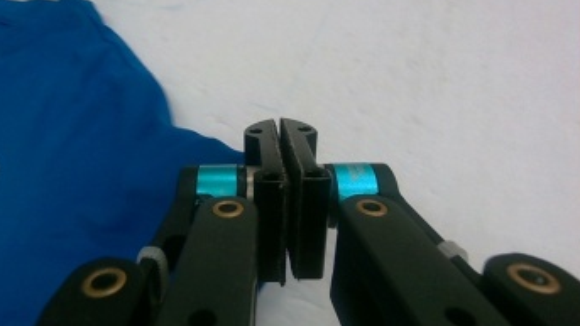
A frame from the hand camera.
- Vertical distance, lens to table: 0.134 meters
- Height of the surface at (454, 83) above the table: 0.000 meters
